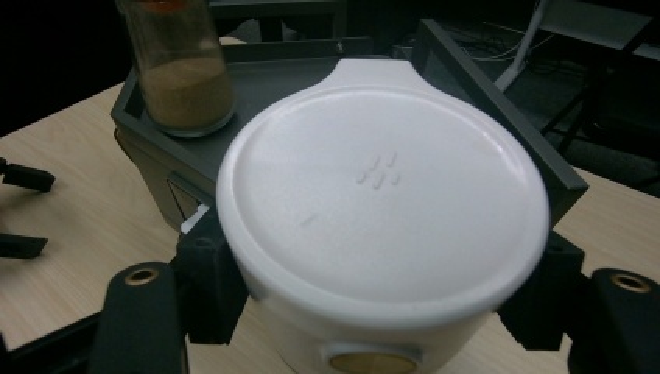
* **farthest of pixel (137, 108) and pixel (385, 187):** pixel (137, 108)
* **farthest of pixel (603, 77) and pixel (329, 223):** pixel (603, 77)
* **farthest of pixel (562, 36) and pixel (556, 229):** pixel (562, 36)
